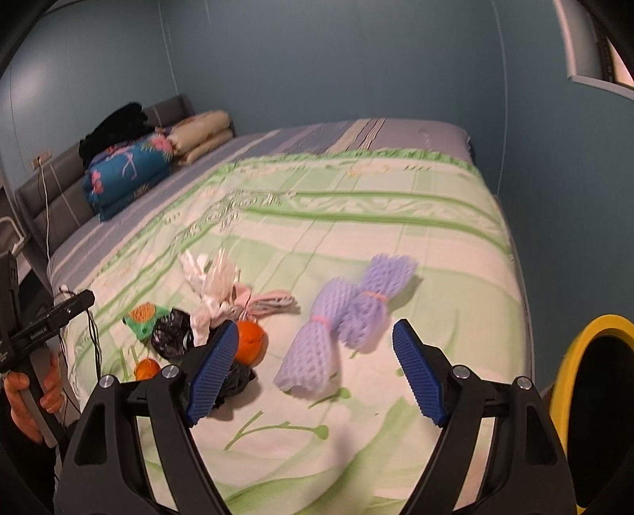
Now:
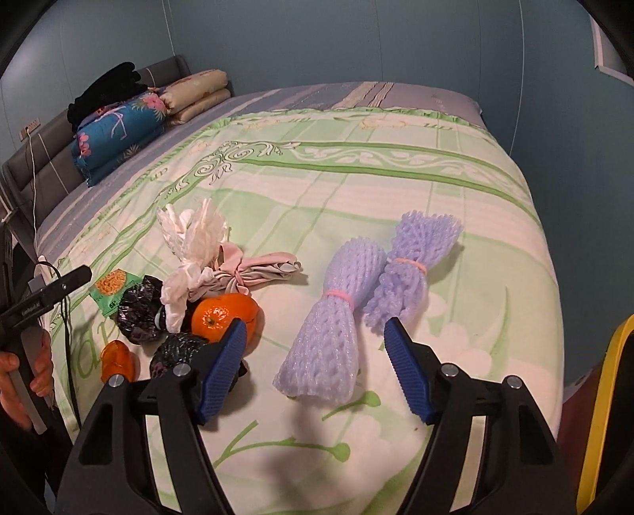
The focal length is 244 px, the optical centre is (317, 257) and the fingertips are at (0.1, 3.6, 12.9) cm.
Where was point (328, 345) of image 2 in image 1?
[309, 352]
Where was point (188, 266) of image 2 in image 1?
[209, 301]
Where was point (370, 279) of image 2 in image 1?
[344, 307]
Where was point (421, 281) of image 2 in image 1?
[381, 308]
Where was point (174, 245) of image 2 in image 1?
[194, 284]
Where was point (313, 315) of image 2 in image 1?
[300, 333]
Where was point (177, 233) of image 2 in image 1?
[197, 275]
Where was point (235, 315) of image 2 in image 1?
[246, 336]
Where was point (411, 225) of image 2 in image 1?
[377, 265]
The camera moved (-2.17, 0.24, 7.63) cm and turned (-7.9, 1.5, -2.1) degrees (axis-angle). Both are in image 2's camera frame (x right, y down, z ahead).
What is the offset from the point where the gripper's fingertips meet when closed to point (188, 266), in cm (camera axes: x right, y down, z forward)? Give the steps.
Match in image 1: (209, 301)
Lens distortion: too large to triangulate
Depth ≈ 19.9 cm
Right of the camera ≈ -11.7 cm
Down from the camera ≈ 0.8 cm
From the fingertips = (right, down, depth) - fingertips = (-11.7, 0.8, 19.9) - (0.1, 3.6, 12.9) = (-11.8, -2.8, 7.0) cm
Between the fingers? no
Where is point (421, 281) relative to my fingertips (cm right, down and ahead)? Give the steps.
Match in image 1: (381, 308)
Lens distortion: too large to triangulate
Depth ≈ 17.3 cm
Right of the camera ≈ 8.0 cm
Down from the camera ≈ 1.9 cm
From the fingertips = (right, down, depth) - fingertips = (8.0, 1.9, 17.3) - (0.1, 3.6, 12.9) = (7.9, -1.7, 4.4) cm
Between the fingers? no
